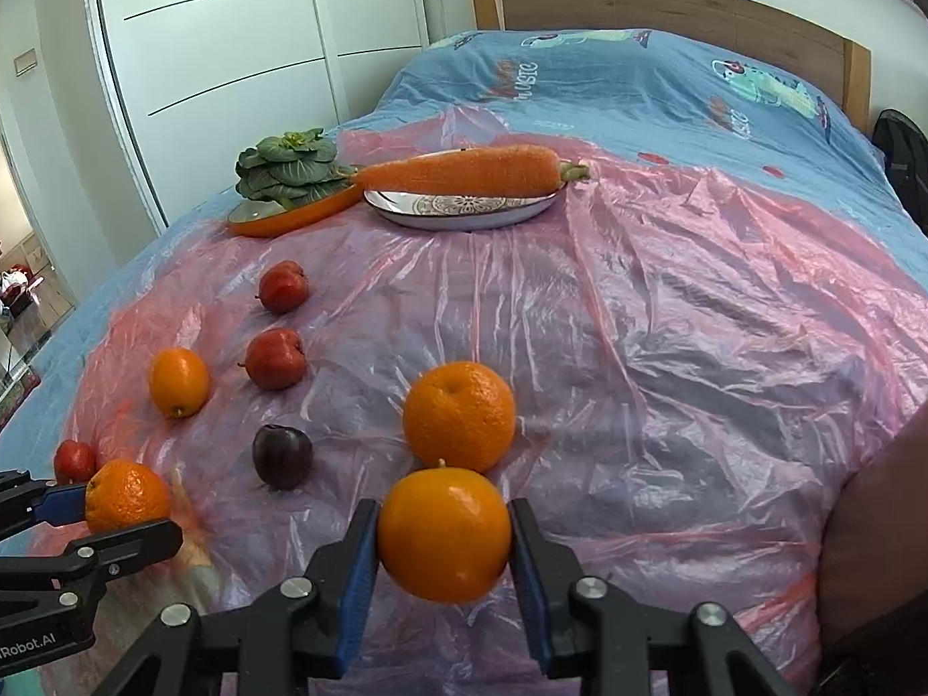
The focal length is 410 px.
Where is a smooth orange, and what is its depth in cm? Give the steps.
Location: (445, 522)
Edges: (377, 528), (510, 541)
Span in pixels = √((510 - 377)² + (541 - 528)²) = 134 px
True span ≈ 3.5 cm
Distance = focal length · true span / span in pixels = 410 · 3.5 / 134 = 10.7 cm
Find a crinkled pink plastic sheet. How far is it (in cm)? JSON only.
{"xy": [705, 348], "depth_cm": 17.0}
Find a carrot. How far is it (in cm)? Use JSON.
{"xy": [489, 172], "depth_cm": 30.9}
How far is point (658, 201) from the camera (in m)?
0.303
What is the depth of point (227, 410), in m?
0.203
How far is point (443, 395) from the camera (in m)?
0.153
